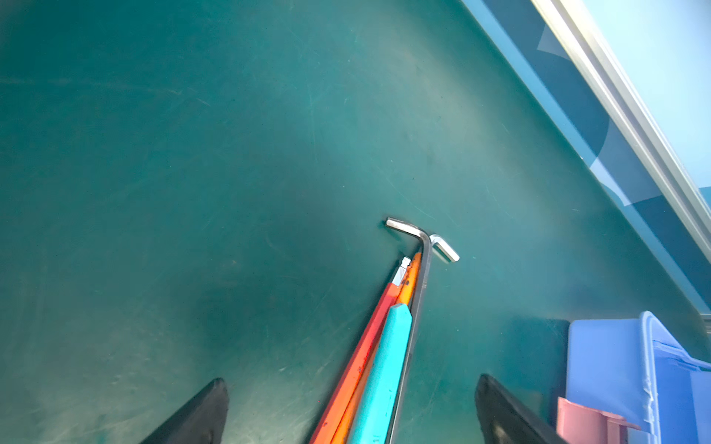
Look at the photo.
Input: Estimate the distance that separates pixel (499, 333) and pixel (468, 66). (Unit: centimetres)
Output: roughly 30.9 cm
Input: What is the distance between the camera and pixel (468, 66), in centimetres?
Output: roughly 32.5 cm
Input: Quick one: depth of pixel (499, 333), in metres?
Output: roughly 0.250 m
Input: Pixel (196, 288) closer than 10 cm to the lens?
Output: no
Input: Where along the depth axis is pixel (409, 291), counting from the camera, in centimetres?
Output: roughly 20.2 cm
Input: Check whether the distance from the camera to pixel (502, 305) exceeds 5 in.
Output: yes
